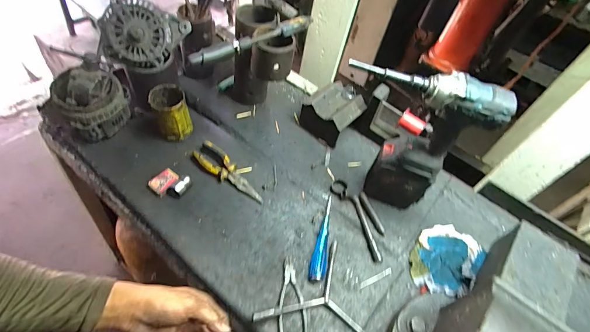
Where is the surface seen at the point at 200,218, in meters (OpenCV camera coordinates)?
(-0.197, 0.108, 0.683)

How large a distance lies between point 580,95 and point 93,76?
3.264ft

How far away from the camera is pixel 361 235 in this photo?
702 millimetres

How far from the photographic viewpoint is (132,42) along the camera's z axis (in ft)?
2.288

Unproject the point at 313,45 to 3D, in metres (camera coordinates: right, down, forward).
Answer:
(0.061, -0.385, 1.056)

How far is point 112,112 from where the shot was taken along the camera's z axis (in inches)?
28.35

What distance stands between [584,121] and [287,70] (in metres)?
0.633

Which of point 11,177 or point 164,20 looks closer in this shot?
point 164,20

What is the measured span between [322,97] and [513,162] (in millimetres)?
513

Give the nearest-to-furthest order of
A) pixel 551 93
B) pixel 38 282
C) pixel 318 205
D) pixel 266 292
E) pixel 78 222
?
1. pixel 38 282
2. pixel 266 292
3. pixel 318 205
4. pixel 551 93
5. pixel 78 222

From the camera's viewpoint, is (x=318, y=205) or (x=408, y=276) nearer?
(x=408, y=276)

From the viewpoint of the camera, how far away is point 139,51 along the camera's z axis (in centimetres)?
70.9

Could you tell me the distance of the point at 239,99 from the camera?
2.901 feet

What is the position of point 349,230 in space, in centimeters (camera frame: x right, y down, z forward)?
(11.8, 13.8, 70.9)

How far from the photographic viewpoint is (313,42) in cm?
105.4

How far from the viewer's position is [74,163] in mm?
765

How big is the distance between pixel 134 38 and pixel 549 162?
0.976m

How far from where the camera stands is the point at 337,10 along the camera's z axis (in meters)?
0.931

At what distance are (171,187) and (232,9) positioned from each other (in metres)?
0.528

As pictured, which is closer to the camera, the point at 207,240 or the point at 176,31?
the point at 207,240

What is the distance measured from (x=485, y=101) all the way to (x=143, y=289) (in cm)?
54.2

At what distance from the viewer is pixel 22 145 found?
6.731ft

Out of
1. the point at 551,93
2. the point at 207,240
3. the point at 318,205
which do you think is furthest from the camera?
the point at 551,93
